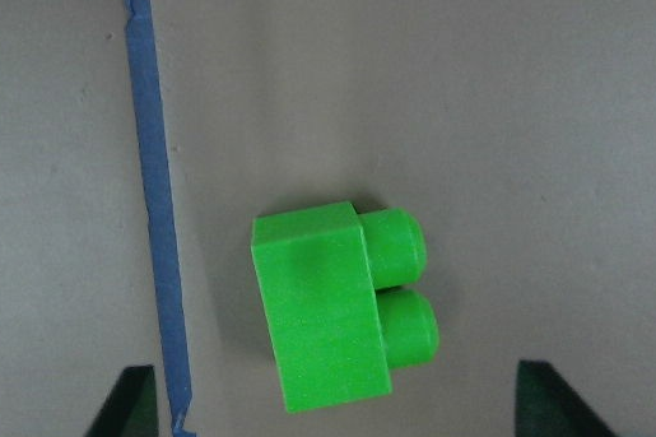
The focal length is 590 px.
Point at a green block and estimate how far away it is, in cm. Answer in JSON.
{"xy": [331, 317], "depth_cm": 19.7}
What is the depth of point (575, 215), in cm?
22.4
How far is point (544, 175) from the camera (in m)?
0.22
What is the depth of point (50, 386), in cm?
23.8
